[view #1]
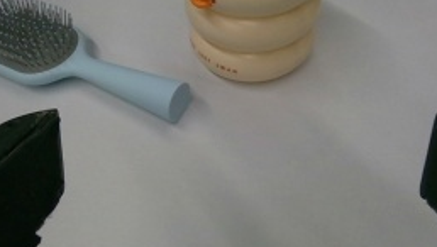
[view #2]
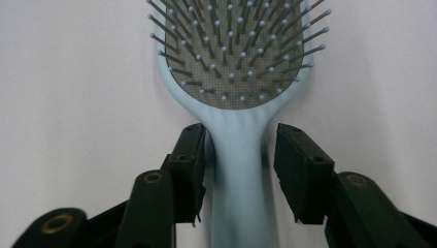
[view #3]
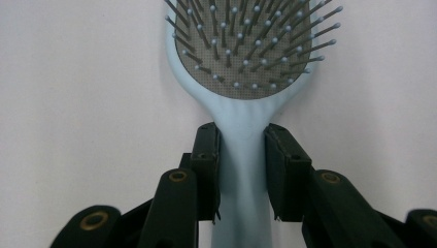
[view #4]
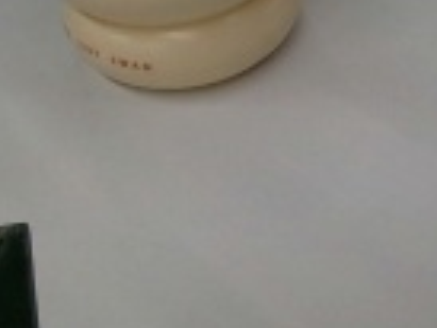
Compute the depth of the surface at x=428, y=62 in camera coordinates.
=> Approximately 0.285 m.
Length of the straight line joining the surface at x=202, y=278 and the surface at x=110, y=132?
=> Approximately 0.083 m.
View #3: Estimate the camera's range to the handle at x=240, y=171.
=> Approximately 0.084 m.
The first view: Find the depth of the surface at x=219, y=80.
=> Approximately 0.300 m.
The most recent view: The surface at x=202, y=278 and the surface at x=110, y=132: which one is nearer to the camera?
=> The surface at x=202, y=278.
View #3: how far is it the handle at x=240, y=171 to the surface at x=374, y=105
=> Approximately 0.085 m.
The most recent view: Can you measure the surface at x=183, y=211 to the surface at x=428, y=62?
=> Approximately 0.122 m.
